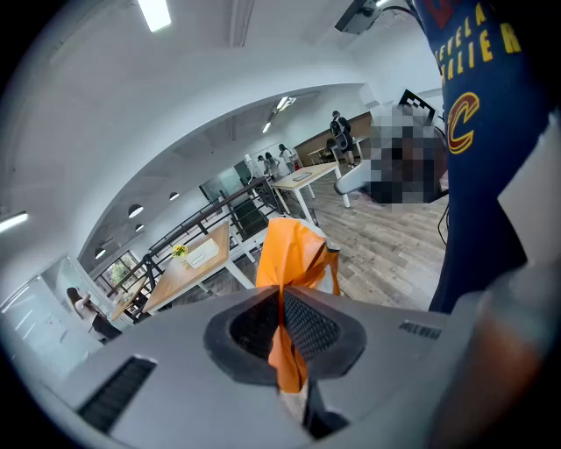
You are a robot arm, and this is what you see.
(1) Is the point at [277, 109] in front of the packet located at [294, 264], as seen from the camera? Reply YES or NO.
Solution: NO
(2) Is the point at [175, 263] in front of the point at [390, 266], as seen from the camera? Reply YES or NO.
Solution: NO
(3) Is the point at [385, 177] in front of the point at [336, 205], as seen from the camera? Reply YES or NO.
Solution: YES
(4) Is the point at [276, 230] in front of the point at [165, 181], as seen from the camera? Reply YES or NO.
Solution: YES
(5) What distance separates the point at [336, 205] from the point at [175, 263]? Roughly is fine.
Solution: about 251 cm
